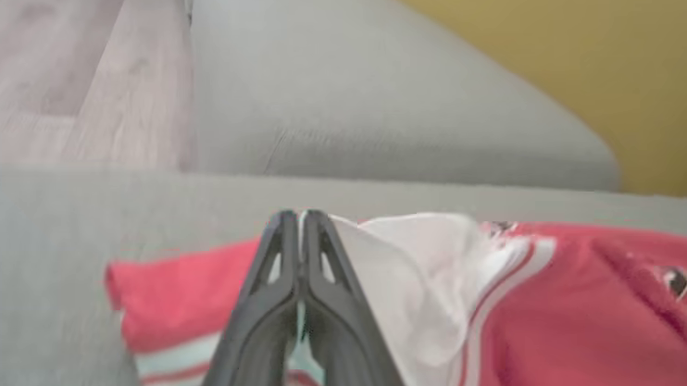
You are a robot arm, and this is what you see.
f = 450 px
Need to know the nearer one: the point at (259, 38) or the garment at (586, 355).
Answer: The garment at (586, 355) is nearer the lens.
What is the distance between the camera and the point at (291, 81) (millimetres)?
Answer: I'd estimate 544 mm.
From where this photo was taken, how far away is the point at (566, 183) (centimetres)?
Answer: Roughly 62.2 cm.
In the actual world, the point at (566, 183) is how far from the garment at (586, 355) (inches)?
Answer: approx 19.4 in
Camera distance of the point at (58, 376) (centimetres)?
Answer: I'd say 15.4 cm.
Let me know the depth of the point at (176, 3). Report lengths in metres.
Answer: Roughly 1.910 m.
